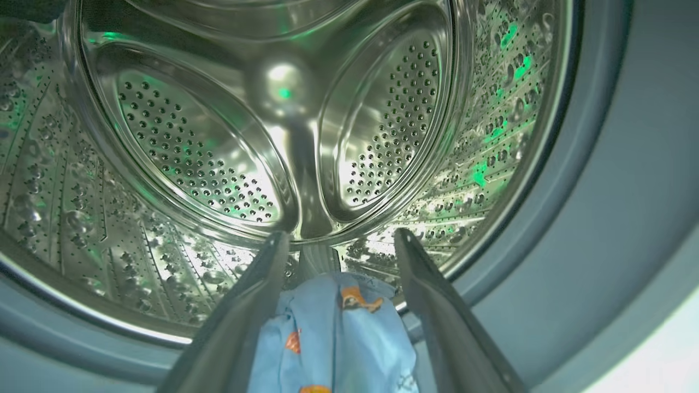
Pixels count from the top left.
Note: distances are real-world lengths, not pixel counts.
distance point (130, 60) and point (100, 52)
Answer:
about 0.028 m
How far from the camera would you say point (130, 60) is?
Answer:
about 0.296 m
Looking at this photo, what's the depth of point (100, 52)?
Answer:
about 0.279 m
